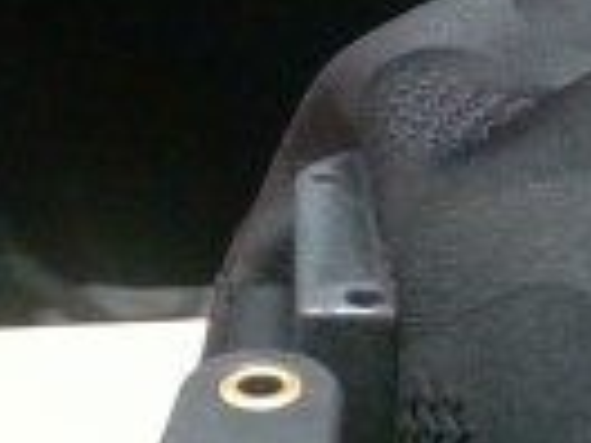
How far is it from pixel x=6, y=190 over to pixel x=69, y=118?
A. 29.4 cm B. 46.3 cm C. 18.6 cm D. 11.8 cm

C.

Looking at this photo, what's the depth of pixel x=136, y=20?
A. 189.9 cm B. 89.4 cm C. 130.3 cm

C.

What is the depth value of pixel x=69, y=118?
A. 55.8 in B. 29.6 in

A.

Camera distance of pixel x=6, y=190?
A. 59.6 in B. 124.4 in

A.

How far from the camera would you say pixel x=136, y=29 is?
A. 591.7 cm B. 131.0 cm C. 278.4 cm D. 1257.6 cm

B.

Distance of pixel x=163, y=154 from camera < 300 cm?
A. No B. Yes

B.

